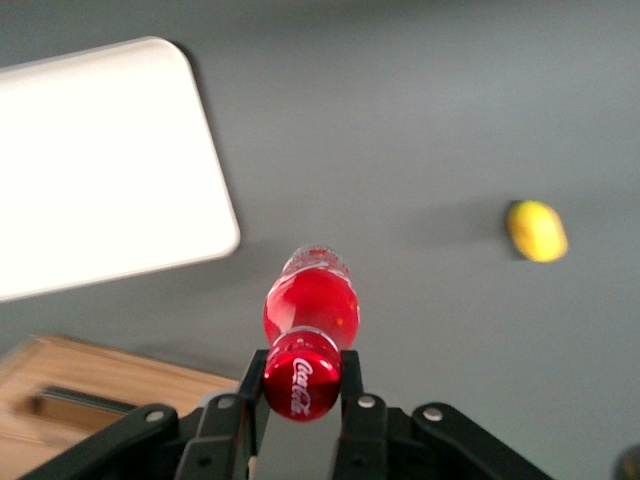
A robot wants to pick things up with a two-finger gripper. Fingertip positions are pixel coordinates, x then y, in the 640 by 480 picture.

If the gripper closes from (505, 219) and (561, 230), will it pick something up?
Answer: Yes

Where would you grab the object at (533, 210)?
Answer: [[508, 244], [561, 218]]

